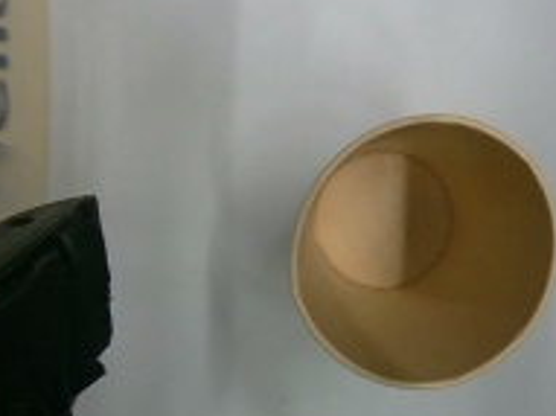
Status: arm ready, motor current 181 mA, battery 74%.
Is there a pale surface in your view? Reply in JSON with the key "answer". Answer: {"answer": "yes"}
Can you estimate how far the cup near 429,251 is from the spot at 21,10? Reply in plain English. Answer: It comes to 16.5 cm.
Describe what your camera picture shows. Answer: An empty brown paper cup, seen from above, is on a pale surface, with a dark, rough-edged object at the lower left and a beige strip with dark markings at the upper left.
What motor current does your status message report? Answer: The status message reports a motor current of 181 mA.
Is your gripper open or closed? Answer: Can't tell from this view
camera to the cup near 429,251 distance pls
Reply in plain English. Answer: Close to 24.1 cm.
